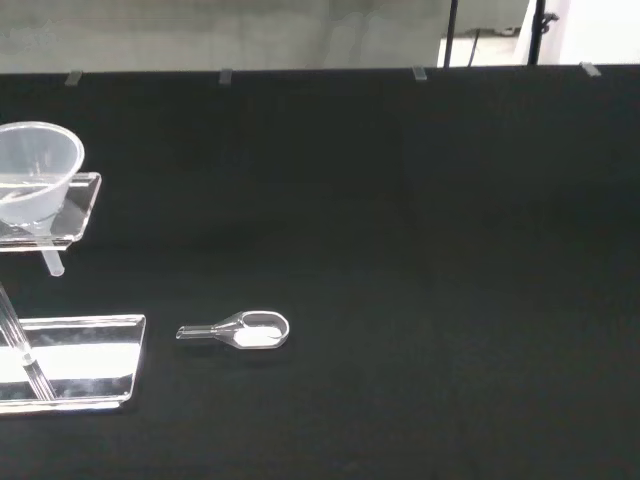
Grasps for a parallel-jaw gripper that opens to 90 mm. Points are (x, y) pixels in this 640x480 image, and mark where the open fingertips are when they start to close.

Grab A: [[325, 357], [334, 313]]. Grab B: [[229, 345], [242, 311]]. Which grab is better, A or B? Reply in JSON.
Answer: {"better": "B", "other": "misses"}

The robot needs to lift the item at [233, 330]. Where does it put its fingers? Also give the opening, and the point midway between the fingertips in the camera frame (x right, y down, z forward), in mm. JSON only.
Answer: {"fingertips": [[238, 355], [243, 302]], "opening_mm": 66, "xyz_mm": [-80, 84, 594]}

